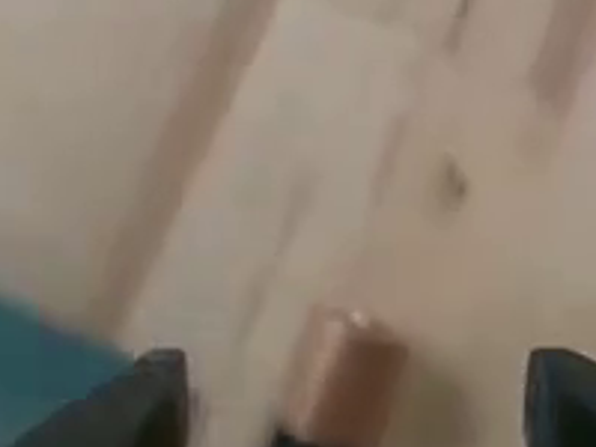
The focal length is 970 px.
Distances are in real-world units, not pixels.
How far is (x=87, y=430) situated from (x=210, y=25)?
0.244 feet

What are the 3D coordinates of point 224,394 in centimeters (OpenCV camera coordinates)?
(-1.0, 2.4, 13.7)

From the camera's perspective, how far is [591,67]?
13.4 centimetres

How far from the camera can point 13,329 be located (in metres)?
0.14

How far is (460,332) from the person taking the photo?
5.30 inches

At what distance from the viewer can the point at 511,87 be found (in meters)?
0.14

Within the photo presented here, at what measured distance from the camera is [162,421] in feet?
0.28

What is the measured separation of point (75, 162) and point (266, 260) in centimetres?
3.1

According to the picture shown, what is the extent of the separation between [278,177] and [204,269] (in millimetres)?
17

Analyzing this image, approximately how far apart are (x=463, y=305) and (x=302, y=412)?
2.8 centimetres

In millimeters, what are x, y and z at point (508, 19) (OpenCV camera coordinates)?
(29, -29, 135)

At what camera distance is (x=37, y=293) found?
0.460ft

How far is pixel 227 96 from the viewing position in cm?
13.9

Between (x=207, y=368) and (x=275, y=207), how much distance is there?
0.03 metres

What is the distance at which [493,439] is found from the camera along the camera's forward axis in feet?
0.44

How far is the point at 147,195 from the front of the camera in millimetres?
139

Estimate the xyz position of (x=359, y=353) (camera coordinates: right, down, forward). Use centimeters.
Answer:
(0.8, 1.7, 12.6)

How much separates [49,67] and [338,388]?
0.06 m
